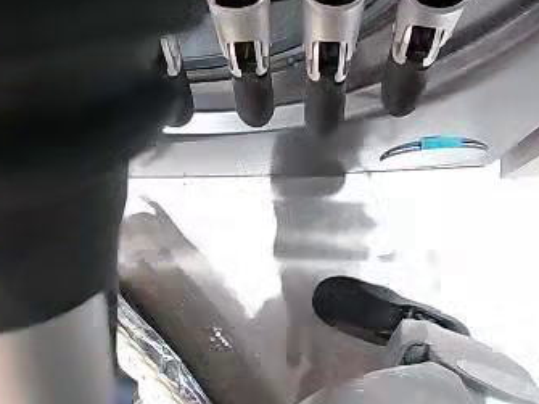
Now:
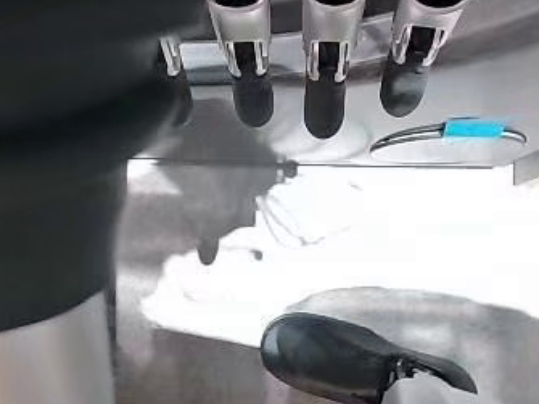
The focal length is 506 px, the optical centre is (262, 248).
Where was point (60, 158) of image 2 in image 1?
on the gripper
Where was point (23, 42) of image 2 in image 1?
on the gripper
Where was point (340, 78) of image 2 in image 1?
on the gripper
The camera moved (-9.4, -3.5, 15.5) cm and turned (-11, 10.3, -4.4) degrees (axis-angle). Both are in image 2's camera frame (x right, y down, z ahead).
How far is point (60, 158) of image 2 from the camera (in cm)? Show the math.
In image 1: it moves with the camera, so can't triangulate
Estimated depth ≈ 6.0 cm
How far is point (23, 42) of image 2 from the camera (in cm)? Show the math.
In image 1: it moves with the camera, so can't triangulate
Estimated depth ≈ 5.1 cm
